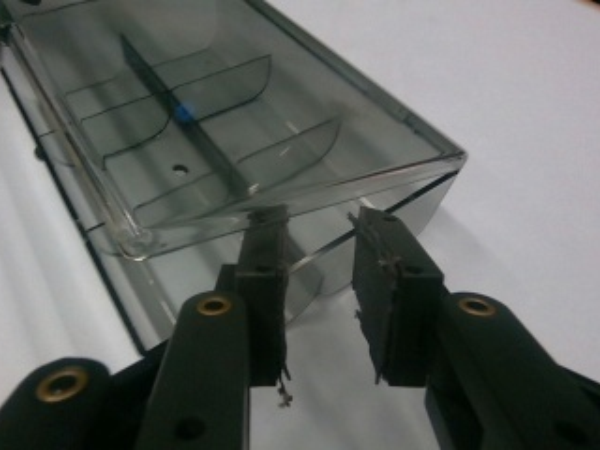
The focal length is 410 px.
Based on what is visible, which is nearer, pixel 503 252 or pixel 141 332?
pixel 141 332

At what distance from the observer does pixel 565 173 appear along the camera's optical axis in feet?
0.72

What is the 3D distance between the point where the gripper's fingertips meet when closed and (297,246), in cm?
6.0

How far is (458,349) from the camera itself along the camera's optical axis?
0.217ft

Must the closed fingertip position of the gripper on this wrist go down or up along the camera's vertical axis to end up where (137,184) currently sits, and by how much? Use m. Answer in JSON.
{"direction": "up", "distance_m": 0.025}

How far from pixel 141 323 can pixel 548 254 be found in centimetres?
17.6

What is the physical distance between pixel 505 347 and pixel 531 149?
0.20 m

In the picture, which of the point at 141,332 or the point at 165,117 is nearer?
the point at 141,332

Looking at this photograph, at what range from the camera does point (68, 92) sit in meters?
0.22

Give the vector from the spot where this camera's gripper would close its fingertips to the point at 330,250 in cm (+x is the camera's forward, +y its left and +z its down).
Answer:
(-0.3, -0.5, 0.0)

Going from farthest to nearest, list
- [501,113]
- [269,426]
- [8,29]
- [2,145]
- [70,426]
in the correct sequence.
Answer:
[501,113], [2,145], [8,29], [269,426], [70,426]

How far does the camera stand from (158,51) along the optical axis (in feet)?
0.79

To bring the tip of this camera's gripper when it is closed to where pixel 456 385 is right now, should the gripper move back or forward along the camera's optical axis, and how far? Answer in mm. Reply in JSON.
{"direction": "back", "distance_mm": 45}

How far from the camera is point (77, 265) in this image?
0.16 meters

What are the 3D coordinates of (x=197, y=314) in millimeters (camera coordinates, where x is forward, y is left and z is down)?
(70, 18, 15)

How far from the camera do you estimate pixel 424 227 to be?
18.9 cm

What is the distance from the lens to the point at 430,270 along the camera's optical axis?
77mm

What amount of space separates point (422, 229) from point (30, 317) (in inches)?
6.38

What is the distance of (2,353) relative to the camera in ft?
0.45

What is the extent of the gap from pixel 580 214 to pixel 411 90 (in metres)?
0.11

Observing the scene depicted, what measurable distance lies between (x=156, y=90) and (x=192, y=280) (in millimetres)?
123

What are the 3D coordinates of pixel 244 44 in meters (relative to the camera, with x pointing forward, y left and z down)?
(0.235, 0.032, -0.105)

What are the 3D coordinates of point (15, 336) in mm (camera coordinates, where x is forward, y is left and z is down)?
(142, 103, 41)

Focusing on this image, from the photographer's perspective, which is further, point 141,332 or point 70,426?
point 141,332

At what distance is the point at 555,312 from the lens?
0.558ft

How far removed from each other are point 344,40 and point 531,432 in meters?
0.28

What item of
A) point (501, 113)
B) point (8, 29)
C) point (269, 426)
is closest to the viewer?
point (269, 426)
